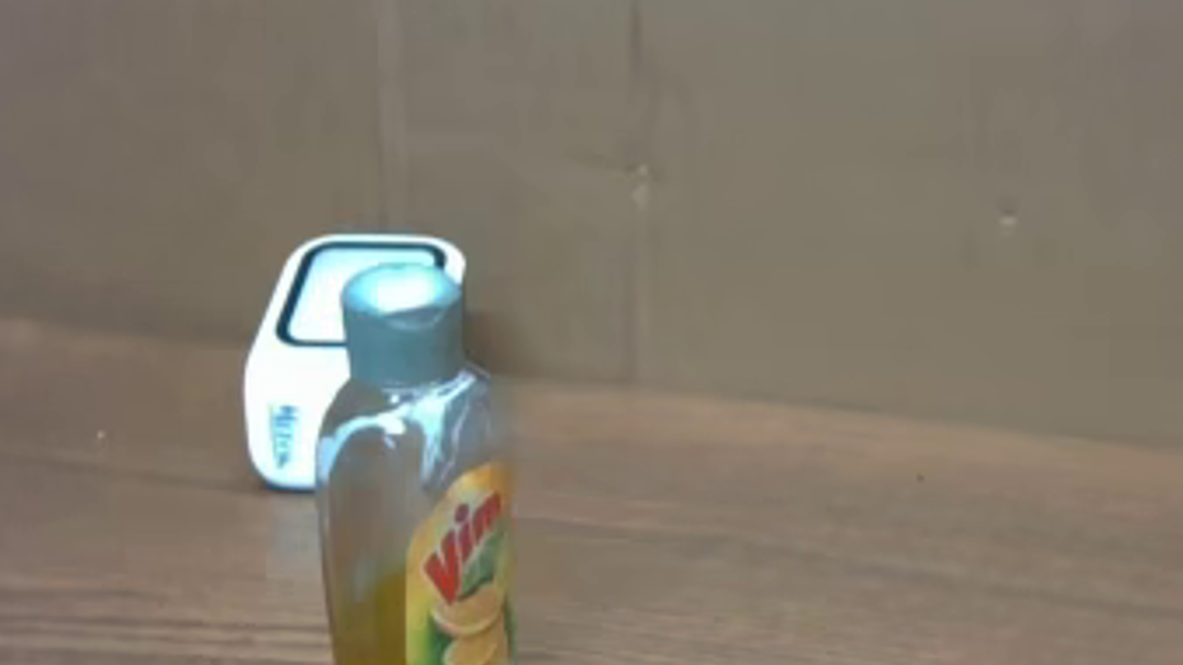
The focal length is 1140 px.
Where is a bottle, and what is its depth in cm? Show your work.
Location: (414, 446)
Edges: (319, 519), (508, 506)
Apparent span = sqrt((508 - 319)^2 + (519 - 506)^2) = 189 px
Physical span: about 5.1 cm
Distance = focal length * physical span / apparent span = 1140 * 5.1 / 189 = 30.8 cm
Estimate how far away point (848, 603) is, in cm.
46.2
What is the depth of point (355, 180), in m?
0.652
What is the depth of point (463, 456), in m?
0.306
